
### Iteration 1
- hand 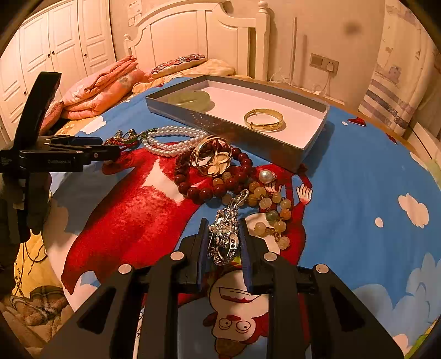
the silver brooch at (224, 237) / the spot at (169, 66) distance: 103.4 centimetres
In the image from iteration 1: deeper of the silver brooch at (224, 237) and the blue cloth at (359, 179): The blue cloth
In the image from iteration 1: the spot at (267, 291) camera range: 6.3 centimetres

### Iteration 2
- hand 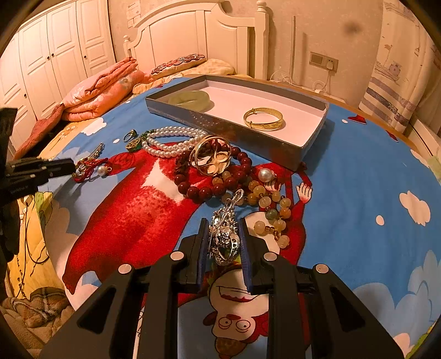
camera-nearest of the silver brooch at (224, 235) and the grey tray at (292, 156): The silver brooch

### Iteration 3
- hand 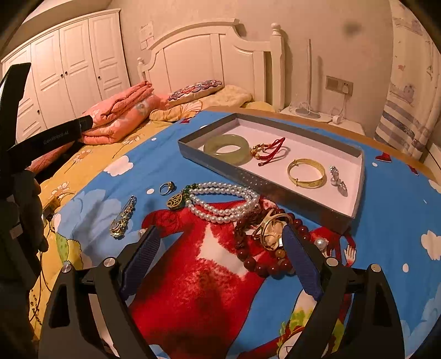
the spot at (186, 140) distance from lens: 30.3 centimetres
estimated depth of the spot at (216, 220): 18.9 centimetres
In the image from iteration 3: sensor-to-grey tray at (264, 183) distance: 19.6 centimetres

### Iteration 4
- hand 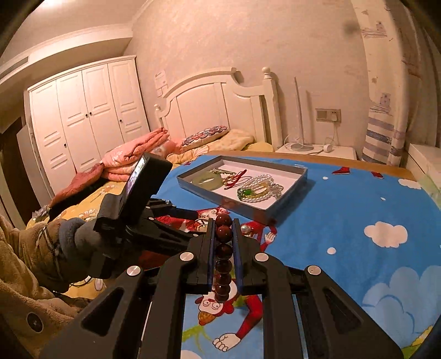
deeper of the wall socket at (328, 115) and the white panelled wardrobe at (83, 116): The white panelled wardrobe
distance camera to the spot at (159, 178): 17.6 centimetres
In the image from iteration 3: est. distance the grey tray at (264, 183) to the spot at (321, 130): 24.7 centimetres
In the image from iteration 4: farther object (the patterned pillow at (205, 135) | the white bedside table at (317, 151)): The patterned pillow

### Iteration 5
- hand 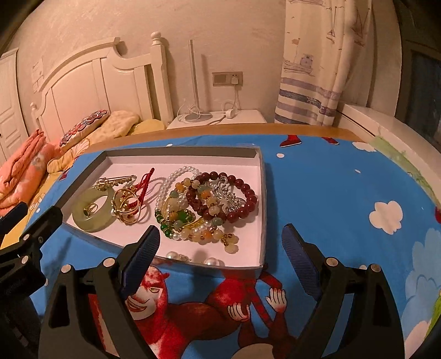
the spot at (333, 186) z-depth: 20.6 centimetres
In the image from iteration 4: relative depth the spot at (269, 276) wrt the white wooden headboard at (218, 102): -127.3 centimetres
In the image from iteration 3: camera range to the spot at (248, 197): 20.8 centimetres
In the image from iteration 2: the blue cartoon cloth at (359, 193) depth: 14.2 centimetres
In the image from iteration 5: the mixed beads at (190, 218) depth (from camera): 17.4 centimetres
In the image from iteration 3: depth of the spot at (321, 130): 32.5 centimetres
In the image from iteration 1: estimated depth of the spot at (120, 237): 12.5 centimetres
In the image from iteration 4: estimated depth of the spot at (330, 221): 22.9 centimetres
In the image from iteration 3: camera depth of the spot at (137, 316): 10.9 centimetres
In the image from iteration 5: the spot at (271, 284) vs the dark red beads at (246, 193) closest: The spot at (271, 284)
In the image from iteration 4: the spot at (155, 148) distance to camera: 128.3 centimetres
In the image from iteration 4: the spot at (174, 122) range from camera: 182.9 centimetres
